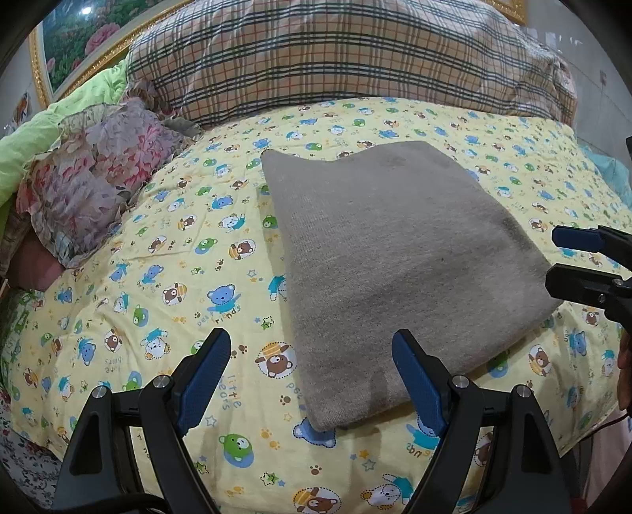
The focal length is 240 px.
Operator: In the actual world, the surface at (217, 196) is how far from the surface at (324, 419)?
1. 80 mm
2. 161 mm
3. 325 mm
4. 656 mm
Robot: 3
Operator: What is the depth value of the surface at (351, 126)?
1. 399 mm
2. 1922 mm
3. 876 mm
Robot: 1
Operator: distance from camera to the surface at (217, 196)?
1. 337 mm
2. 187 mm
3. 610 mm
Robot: 1
